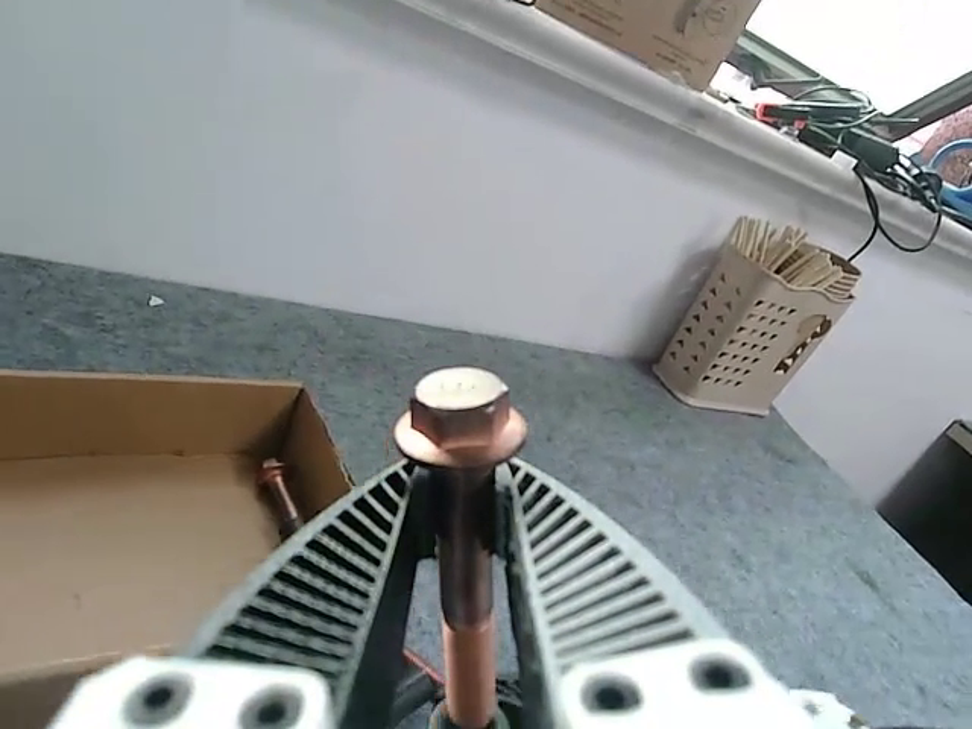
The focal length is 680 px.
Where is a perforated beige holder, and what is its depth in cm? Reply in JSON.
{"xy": [751, 330], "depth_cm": 66.7}
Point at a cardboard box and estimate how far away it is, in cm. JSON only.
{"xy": [137, 520], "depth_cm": 32.3}
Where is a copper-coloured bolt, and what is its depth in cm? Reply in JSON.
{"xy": [271, 471], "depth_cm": 36.9}
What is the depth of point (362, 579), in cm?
9.6
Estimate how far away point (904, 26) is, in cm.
116.6
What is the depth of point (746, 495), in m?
0.605
